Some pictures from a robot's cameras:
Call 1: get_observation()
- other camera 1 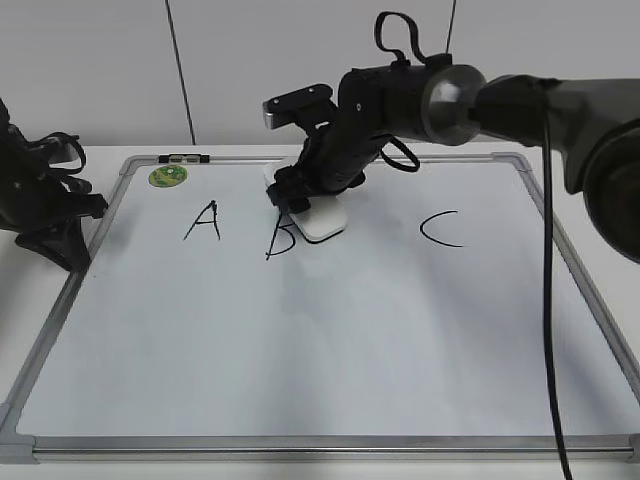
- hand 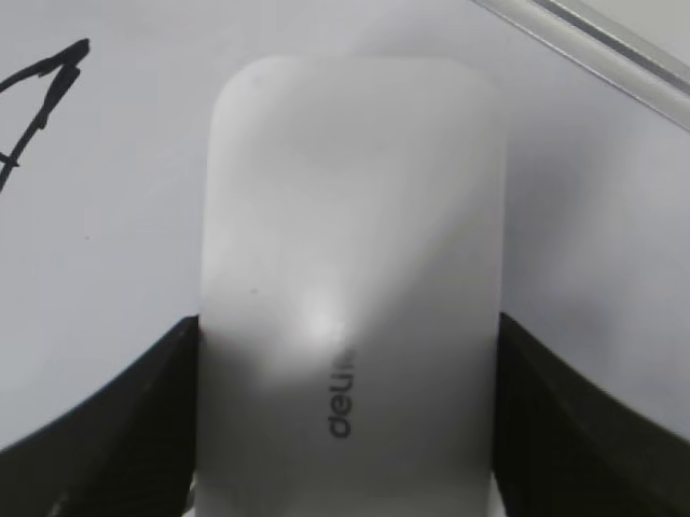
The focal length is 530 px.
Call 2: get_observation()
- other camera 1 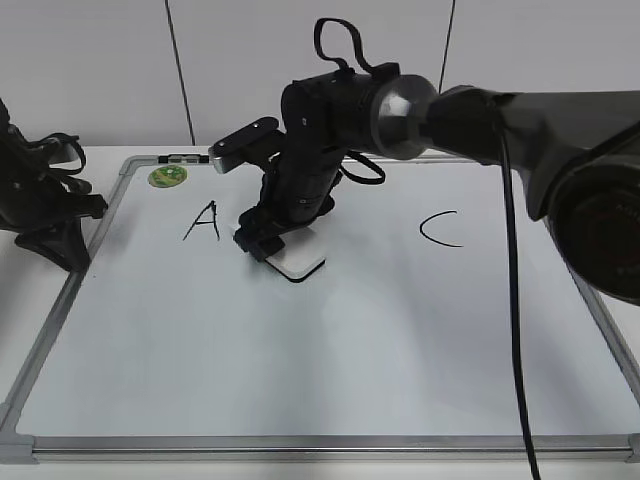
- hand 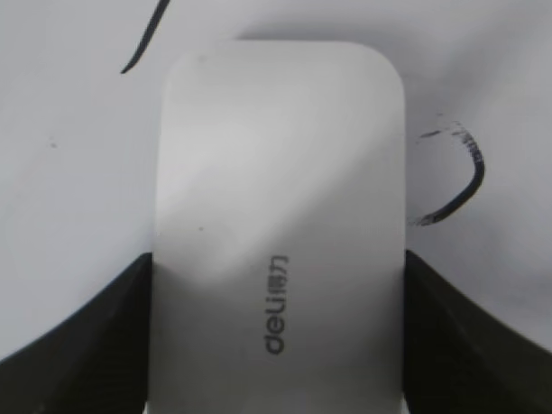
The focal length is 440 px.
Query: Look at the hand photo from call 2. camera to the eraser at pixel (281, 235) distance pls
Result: 102 mm, roughly.
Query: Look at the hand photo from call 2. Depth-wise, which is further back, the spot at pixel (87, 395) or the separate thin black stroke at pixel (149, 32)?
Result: The separate thin black stroke at pixel (149, 32) is more distant.
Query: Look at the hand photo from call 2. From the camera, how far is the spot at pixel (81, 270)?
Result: I'd say 157 mm.
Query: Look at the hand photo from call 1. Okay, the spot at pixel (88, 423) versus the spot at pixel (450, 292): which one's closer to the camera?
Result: the spot at pixel (88, 423)
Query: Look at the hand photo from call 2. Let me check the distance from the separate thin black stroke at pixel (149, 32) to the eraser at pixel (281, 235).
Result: Around 96 mm.
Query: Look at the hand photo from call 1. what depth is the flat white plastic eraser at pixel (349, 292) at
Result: Maybe 101 mm.
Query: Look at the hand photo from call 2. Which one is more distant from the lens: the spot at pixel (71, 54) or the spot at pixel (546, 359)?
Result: Looks like the spot at pixel (71, 54).
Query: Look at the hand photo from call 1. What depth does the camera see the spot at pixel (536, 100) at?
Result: 194 mm or so.
